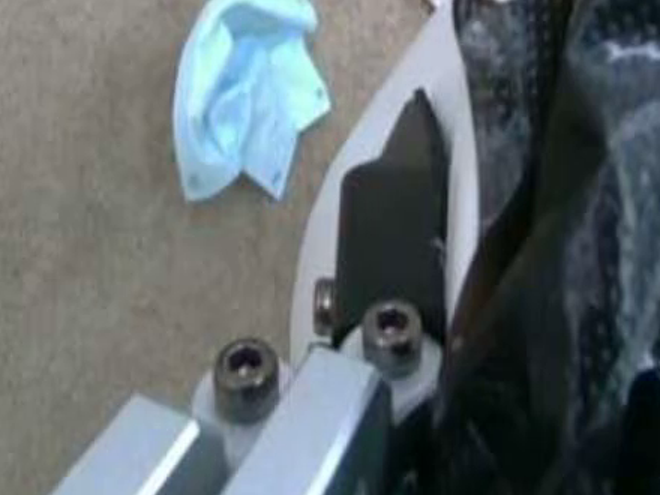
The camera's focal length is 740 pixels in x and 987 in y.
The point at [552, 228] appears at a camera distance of 84 millimeters.
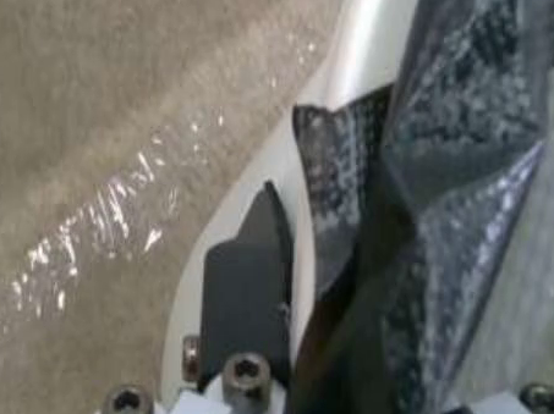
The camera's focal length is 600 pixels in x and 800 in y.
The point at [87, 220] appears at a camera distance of 420 millimeters.
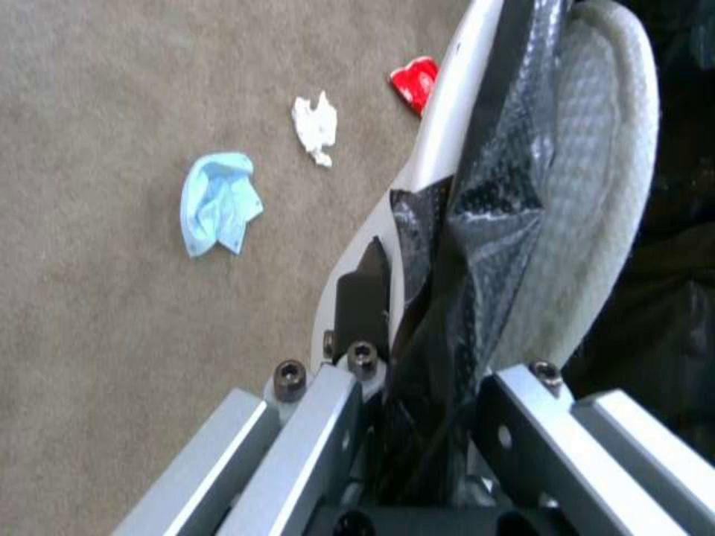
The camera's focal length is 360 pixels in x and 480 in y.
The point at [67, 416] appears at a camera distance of 341 millimeters.
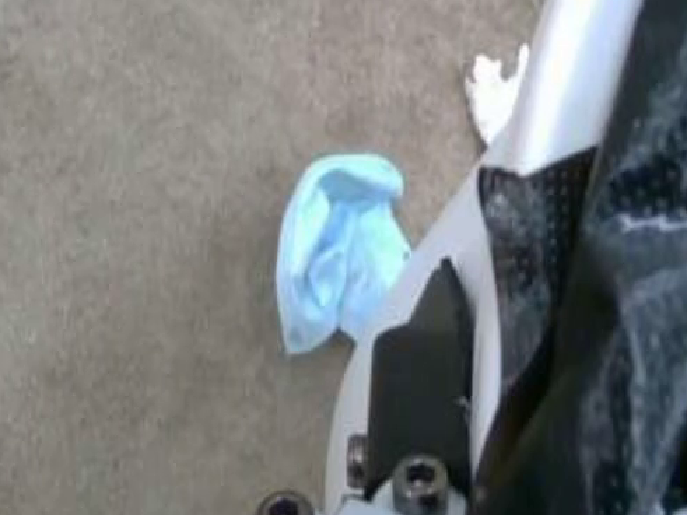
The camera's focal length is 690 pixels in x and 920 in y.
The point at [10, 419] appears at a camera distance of 353 millimeters.
